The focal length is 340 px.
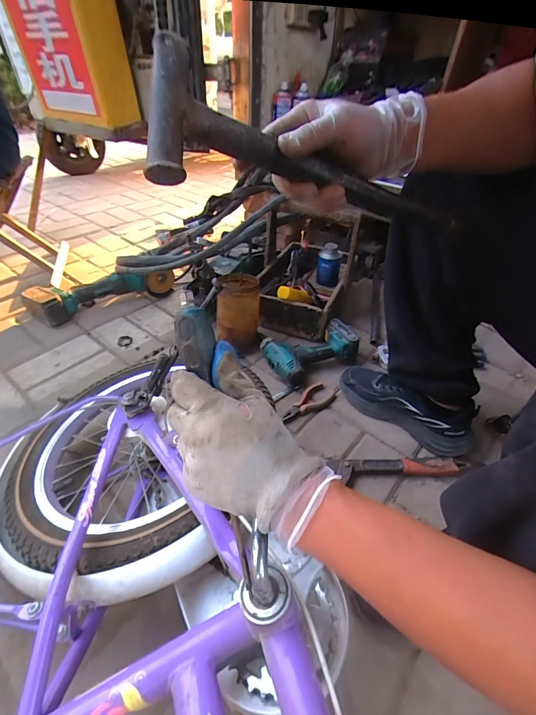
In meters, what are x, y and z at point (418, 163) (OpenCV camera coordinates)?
(0.152, -0.196, 0.340)

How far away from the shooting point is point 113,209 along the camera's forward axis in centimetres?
141.1

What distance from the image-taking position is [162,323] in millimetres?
902

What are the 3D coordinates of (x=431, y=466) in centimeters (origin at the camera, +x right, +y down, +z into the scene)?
(29.1, 19.3, 59.7)

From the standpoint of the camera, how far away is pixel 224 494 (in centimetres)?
24.7

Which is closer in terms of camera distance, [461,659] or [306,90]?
[461,659]

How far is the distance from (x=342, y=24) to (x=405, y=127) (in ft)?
4.02

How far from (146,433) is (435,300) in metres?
0.47

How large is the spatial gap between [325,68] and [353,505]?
1443 millimetres

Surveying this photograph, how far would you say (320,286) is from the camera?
38.19 inches

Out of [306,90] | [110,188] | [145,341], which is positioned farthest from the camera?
[110,188]

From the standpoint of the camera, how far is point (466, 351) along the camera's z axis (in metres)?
0.56

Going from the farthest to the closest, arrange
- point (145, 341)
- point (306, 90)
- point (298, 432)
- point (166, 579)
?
1. point (306, 90)
2. point (145, 341)
3. point (298, 432)
4. point (166, 579)

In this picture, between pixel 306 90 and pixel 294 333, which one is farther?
pixel 306 90

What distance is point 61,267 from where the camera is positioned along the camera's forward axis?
1062 millimetres

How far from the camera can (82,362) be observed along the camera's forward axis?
77.1cm

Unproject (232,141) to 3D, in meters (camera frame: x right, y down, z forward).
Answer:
(-0.028, -0.174, 0.270)

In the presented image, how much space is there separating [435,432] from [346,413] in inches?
6.62

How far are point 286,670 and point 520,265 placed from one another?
55.5cm

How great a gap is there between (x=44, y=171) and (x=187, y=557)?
2024mm

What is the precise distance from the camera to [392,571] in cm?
21.5

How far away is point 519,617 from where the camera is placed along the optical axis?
0.19 m

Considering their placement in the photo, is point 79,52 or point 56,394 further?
point 79,52
